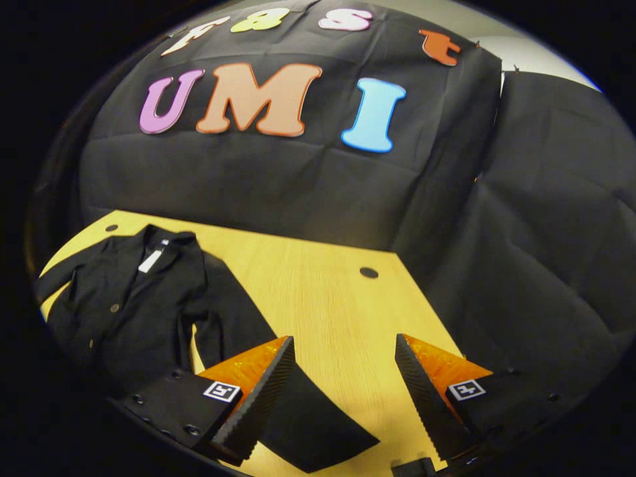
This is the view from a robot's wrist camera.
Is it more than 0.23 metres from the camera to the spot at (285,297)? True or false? True.
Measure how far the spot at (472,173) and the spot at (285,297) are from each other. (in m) 0.848 metres.
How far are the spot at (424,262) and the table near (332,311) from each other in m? 0.630 metres.
